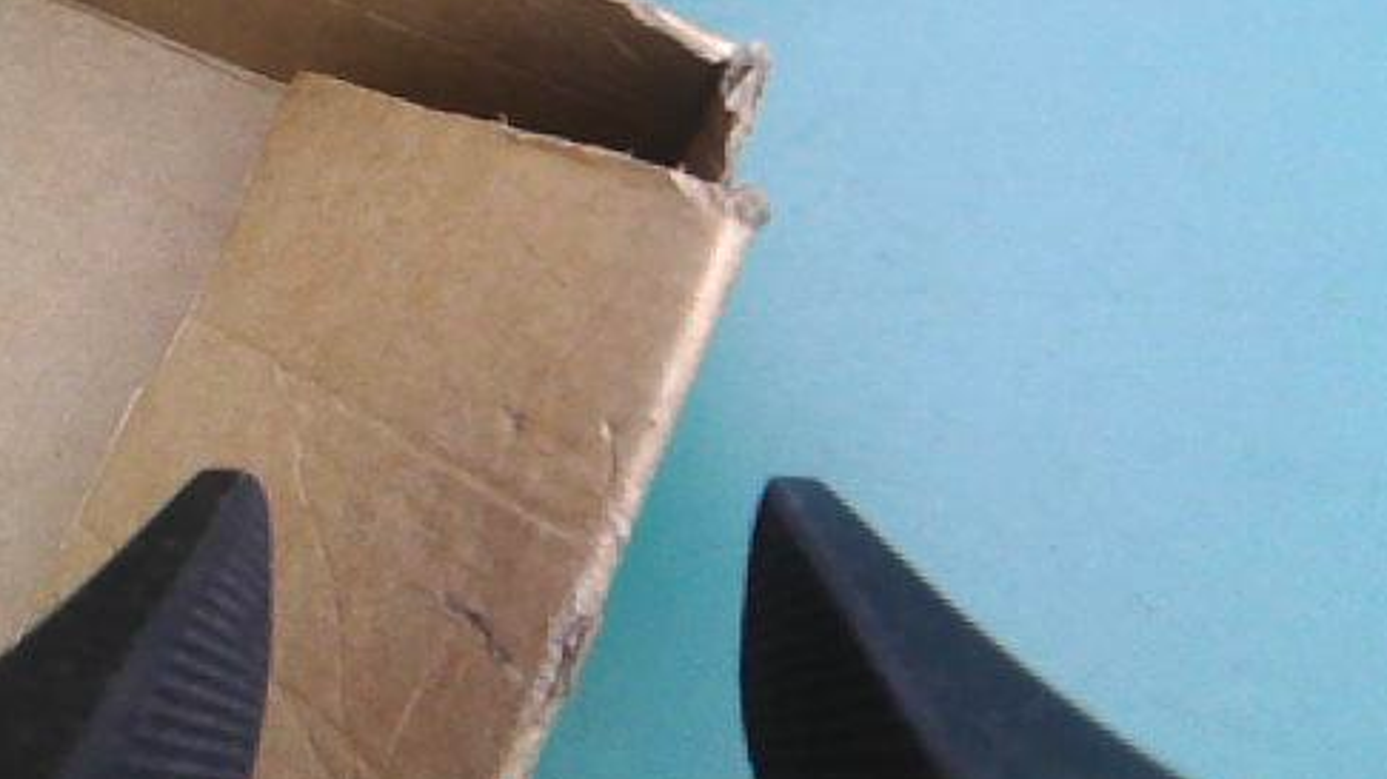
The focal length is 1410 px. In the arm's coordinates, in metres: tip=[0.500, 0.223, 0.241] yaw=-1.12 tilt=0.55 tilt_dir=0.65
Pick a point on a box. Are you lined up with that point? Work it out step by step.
Box: at (58, 155)
Going straight down, the gripper lands at: (584, 511)
Offset right in the image ≈ -0.106 m
Offset up in the image ≈ 0.068 m
Image right, in the arm's axes = (cos(yaw), sin(yaw)) = (cos(-1.12), sin(-1.12)) = (0.436, -0.900)
Image up, in the arm's axes = (-sin(yaw), cos(yaw)) = (0.900, 0.436)
Move = offset right × image right + offset up × image up = -0.106 × (0.436, -0.900) + 0.068 × (0.900, 0.436) = (0.015, 0.125) m
Target = tip + move = (0.500, 0.223) + (0.015, 0.125) = (0.515, 0.348) m
Length of the move = √(0.015² + 0.125²) = 0.126 m
Lined up (within 0.02 m)? 0.126 ≥ 0.02, so no
